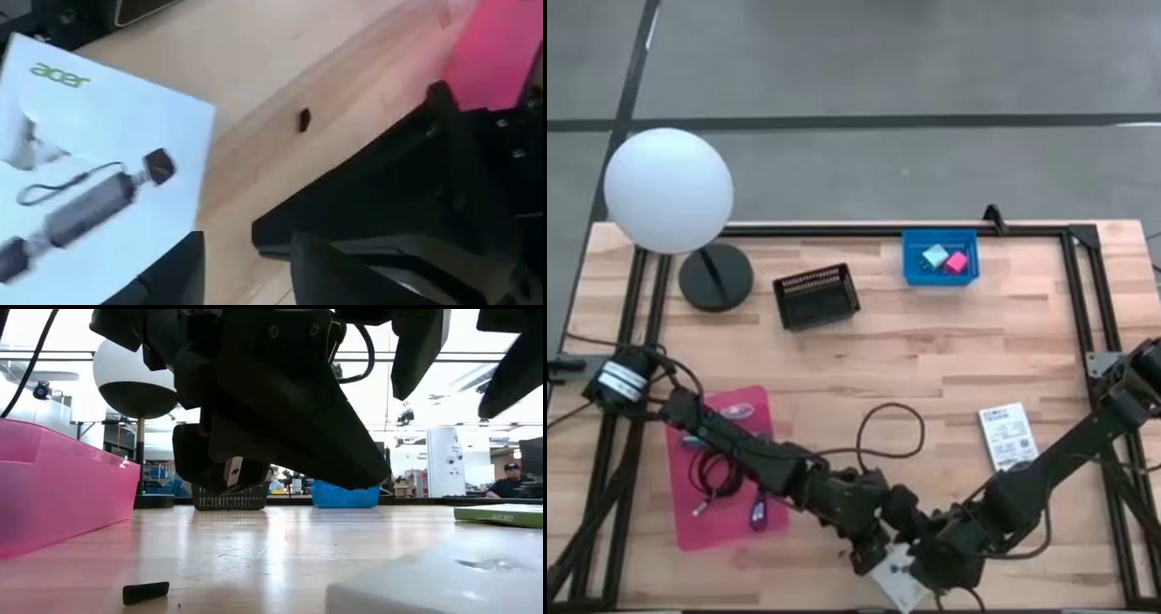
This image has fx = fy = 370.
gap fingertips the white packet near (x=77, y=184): 77 mm
